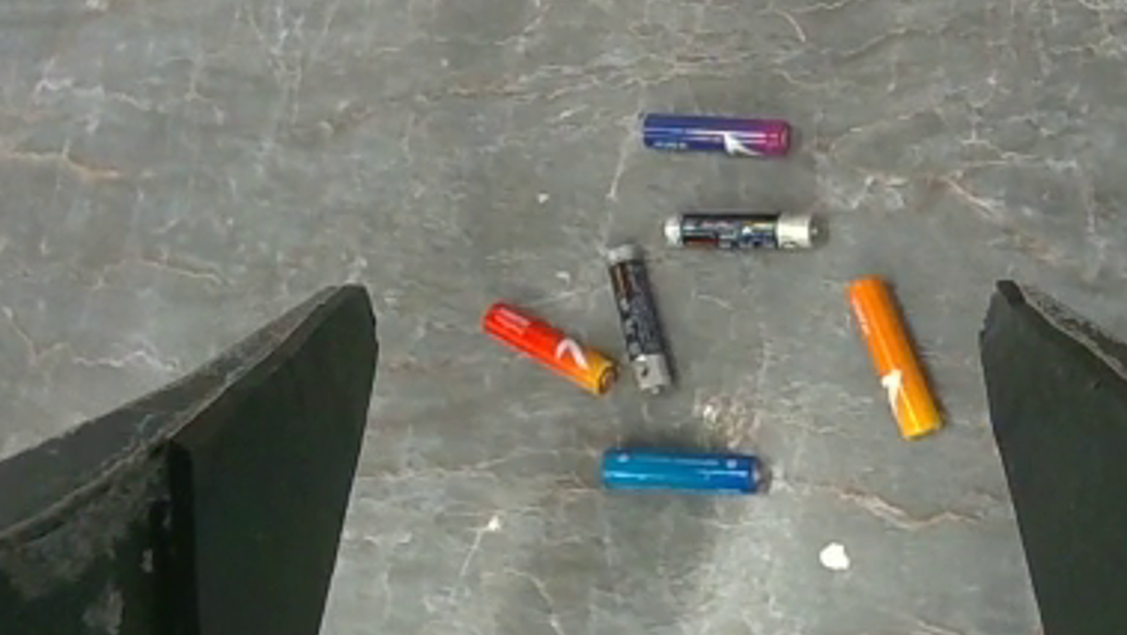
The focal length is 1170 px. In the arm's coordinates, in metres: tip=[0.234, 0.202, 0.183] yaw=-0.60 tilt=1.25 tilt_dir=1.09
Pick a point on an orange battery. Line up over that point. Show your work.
Orange battery: at (916, 412)
Where the gripper would land: (894, 458)
Error right in the image ~ 0.008 m
Error up in the image ~ 0.010 m
Image right, in the arm's axes = (cos(yaw), sin(yaw)) = (cos(-0.60), sin(-0.60)) = (0.825, -0.565)
Image up, in the arm's axes = (-sin(yaw), cos(yaw)) = (0.565, 0.825)
Move = error right * image right + error up * image up = 0.008 * (0.825, -0.565) + 0.010 * (0.565, 0.825) = (0.012, 0.004) m
New position = tip + move = (0.234, 0.202) + (0.012, 0.004) = (0.246, 0.206) m
Distance to move = sqrt(0.012**2 + 0.004**2) = 0.013 m
Lined up before the move (within 0.02 m)? 0.013 < 0.02, so yes
